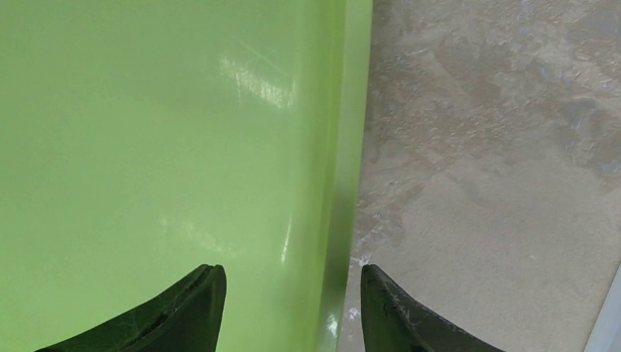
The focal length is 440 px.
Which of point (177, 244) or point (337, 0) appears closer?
point (337, 0)

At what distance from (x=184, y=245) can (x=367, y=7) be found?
5.90 inches

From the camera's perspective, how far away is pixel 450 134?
21.6 centimetres

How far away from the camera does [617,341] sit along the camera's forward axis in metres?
0.224

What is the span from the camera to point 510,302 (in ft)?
0.743

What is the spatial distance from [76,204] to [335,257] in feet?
0.460

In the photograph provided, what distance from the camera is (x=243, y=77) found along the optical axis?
216 millimetres

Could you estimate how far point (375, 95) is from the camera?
8.52 inches

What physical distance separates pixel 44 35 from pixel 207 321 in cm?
17.6

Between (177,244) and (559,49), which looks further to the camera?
(177,244)

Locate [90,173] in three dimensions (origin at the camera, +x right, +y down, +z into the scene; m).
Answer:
(-0.115, -0.001, 0.226)

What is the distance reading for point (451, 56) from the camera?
0.689 ft

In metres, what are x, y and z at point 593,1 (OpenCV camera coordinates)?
(0.129, -0.079, 0.200)

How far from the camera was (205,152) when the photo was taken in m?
0.223

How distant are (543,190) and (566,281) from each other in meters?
0.051

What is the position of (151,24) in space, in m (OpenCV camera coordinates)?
(-0.076, -0.072, 0.212)

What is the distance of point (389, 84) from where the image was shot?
21.5 cm

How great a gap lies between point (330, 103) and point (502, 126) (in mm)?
85

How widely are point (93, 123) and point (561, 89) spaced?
230 millimetres

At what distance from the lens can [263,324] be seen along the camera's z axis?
9.32 inches
